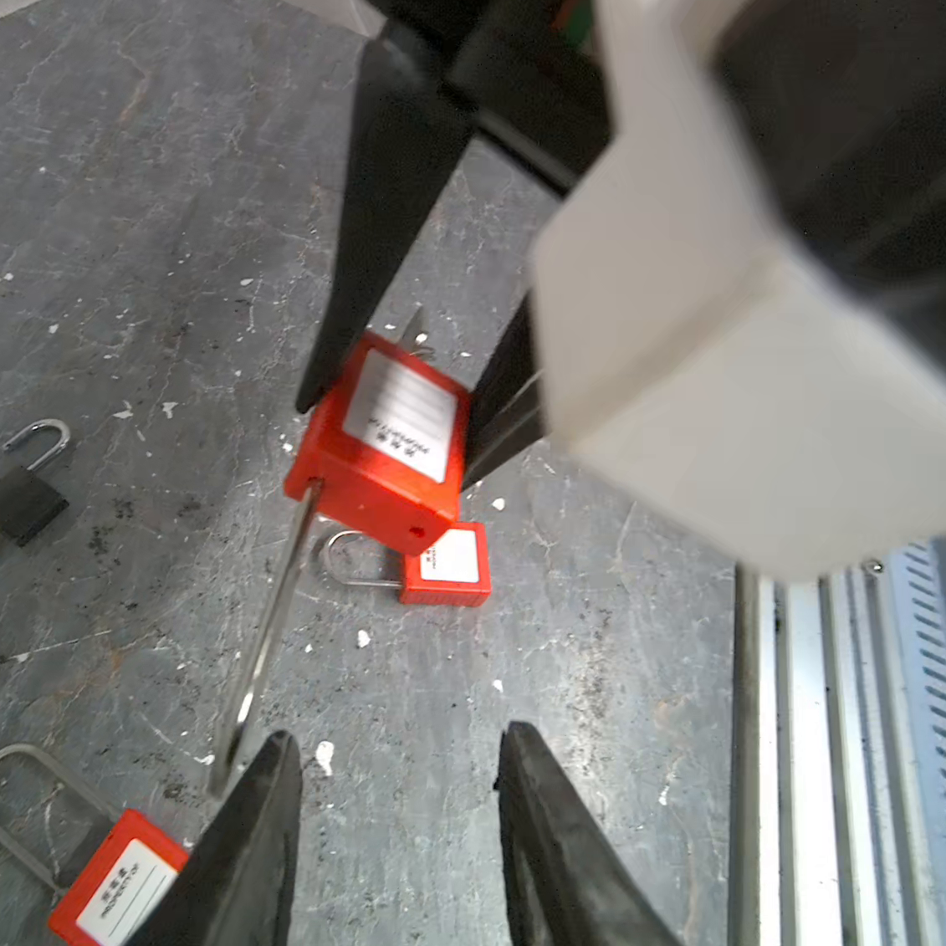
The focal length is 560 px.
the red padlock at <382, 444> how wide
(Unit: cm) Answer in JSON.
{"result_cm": 3.8}
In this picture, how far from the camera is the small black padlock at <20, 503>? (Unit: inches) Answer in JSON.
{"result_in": 10.8}
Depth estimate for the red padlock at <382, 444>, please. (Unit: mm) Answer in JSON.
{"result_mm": 131}
